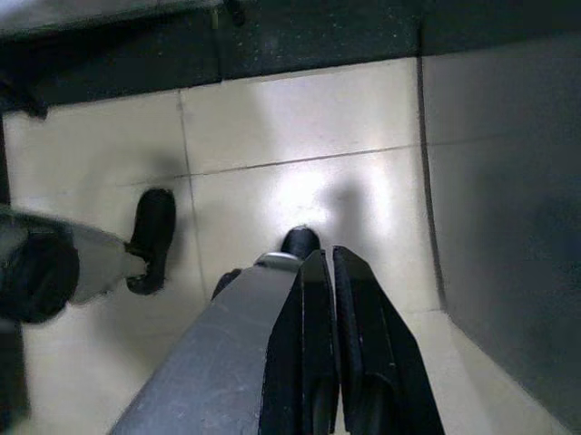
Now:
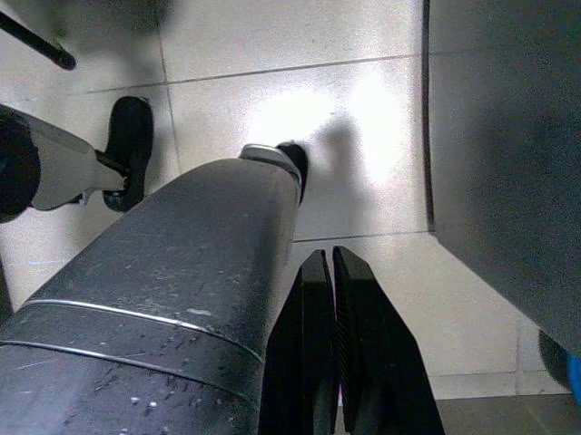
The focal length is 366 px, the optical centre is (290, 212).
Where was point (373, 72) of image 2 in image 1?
[377, 161]
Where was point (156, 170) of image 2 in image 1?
[177, 254]
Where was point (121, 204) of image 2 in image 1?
[142, 287]
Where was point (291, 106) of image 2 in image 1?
[303, 193]
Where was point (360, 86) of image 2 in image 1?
[366, 174]
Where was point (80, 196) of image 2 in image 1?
[108, 285]
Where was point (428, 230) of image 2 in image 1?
[440, 308]
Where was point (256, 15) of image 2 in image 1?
[270, 116]
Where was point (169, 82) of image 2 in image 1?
[191, 173]
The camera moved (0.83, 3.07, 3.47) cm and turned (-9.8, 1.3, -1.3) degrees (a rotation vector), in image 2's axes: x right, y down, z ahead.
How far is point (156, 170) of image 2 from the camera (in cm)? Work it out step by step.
Match in image 1: (177, 254)
Lens distortion: small
Corrected for the turn = (177, 254) rotated by (9.8, -1.3, 1.3) degrees = (168, 189)
Shift in y = 189 - 170 = 19 px
Pixels from centre = 189 - 212 = -23 px
Depth = (focal length * move down - pixels from centre * move ahead) / shift = (366 * 3.07 - (-23) * 3.47) / 19 = (1123.62 - (-79.81)) / 19 = 1203.43 / 19 = 63.3 cm
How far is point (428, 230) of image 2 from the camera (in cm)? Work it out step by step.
Match in image 1: (440, 308)
Lens distortion: small
Corrected for the turn = (440, 308) rotated by (9.8, -1.3, 1.3) degrees = (425, 246)
Shift in y = 246 - 230 = 16 px
Pixels from centre = 246 - 212 = 34 px
Depth = (focal length * move down - pixels from centre * move ahead) / shift = (366 * 3.07 - 34 * 3.47) / 16 = (1123.62 - 117.98) / 16 = 1005.64 / 16 = 62.9 cm
